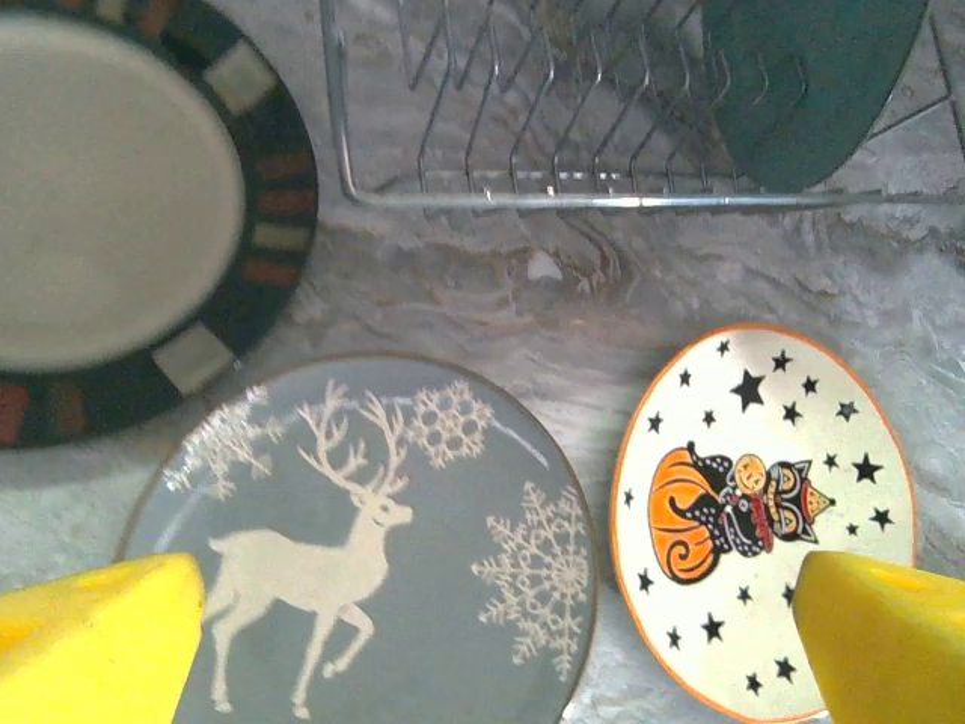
Operator: how far sideways is the round grey reindeer plate @ (362, 551) from the tool tip
Use a full sentence.
Robot: In the left-right direction, the round grey reindeer plate @ (362, 551) is displaced from the claw by 62 mm left.
Operator: how far forward along the gripper's pointing direction is the round grey reindeer plate @ (362, 551) relative to the finger tips
Use a full sentence.
Robot: Measured along the approach axis, the fingertips are short of the round grey reindeer plate @ (362, 551) by 141 mm.
